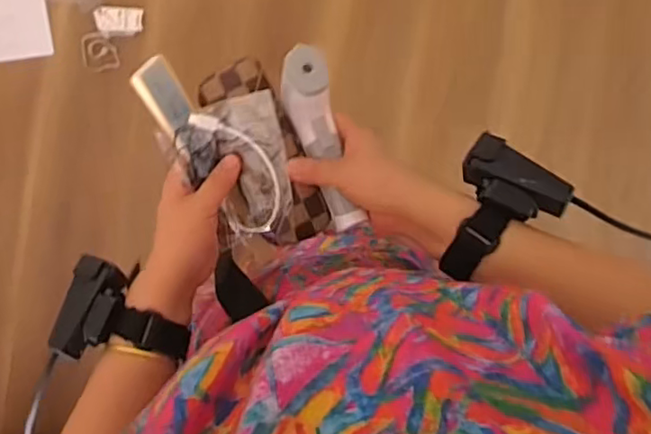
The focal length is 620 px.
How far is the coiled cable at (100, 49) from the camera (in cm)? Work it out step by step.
Opposite edges: (100, 32), (100, 72)
Real size ≈ 8.7 cm
Apparent size = 72 - 32 = 40 px
Depth = focal length × real size / apparent size = 620 × 8.7 / 40 = 134.8 cm
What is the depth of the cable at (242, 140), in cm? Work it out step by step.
Opposite edges: (215, 116), (263, 234)
Real size ≈ 10.1 cm
Apparent size = √((263 - 215)² + (234 - 116)²) = 127 px
Depth = focal length × real size / apparent size = 620 × 10.1 / 127 = 49.3 cm
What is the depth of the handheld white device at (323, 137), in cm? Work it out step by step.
Opposite edges: (295, 45), (342, 230)
Real size ≈ 15.1 cm
Apparent size = √((342 - 295)² + (230 - 45)²) = 191 px
Depth = focal length × real size / apparent size = 620 × 15.1 / 191 = 49.0 cm
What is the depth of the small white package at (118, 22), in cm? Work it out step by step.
Opposite edges: (94, 20), (143, 21)
Real size ≈ 10.6 cm
Apparent size = √((143 - 94)² + (21 - 20)²) = 49 px
Depth = focal length × real size / apparent size = 620 × 10.6 / 49 = 134.1 cm
